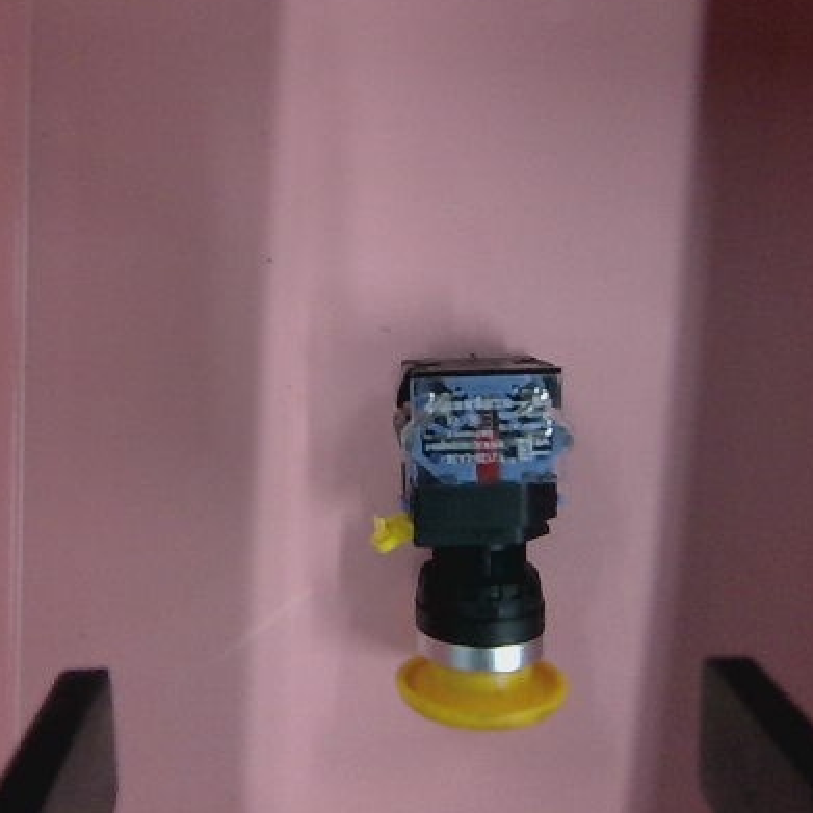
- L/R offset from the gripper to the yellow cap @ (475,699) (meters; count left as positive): -0.019
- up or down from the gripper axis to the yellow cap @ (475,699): down
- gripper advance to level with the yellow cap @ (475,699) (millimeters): 47
